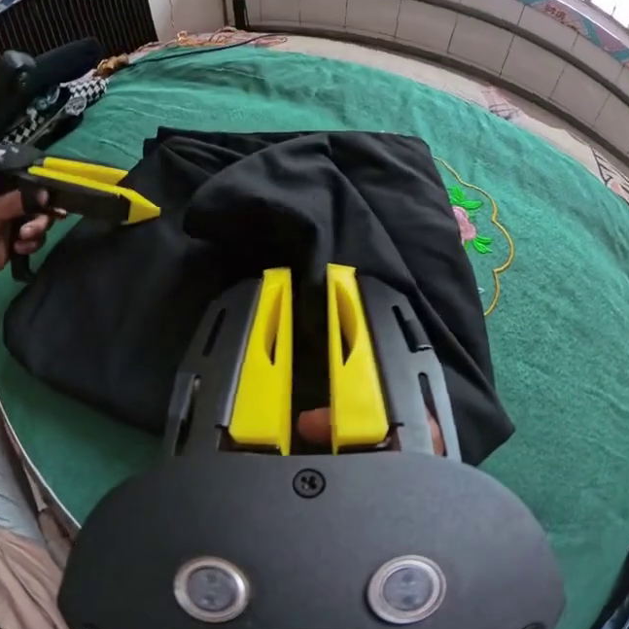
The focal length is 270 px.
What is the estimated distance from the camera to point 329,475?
0.053 metres

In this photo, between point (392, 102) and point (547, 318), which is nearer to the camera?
point (547, 318)

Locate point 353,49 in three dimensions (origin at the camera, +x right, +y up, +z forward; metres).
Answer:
(0.145, 0.944, 0.674)

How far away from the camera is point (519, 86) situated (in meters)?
0.839

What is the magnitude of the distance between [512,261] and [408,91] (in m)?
0.464

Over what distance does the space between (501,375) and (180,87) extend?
0.928 meters

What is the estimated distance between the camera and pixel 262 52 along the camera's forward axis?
1.932ft

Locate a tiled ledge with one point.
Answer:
(433, 12)

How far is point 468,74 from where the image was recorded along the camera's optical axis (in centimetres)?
94.4

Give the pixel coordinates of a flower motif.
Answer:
(464, 222)

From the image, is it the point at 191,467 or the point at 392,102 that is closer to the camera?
the point at 191,467

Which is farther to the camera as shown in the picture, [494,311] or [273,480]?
[494,311]

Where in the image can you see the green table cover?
[607,347]

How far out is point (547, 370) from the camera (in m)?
0.260

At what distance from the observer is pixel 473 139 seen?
1.356 feet

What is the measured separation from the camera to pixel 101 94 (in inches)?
21.22

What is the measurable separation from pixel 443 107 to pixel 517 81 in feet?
3.676

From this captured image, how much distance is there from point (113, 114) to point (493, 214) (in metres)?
0.932

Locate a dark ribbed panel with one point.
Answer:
(52, 21)

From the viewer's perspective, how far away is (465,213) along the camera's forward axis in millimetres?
347

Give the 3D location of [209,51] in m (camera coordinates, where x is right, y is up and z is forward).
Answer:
(-0.377, 0.904, 0.618)
